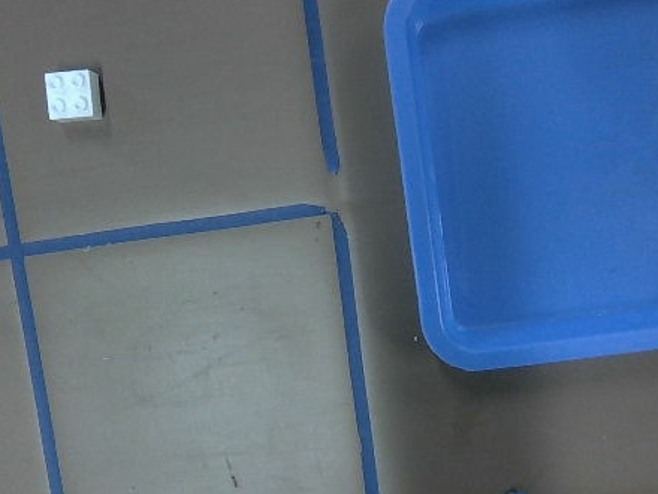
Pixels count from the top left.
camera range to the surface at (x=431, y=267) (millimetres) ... 468
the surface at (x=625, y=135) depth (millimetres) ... 490
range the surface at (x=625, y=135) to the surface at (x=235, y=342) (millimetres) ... 310
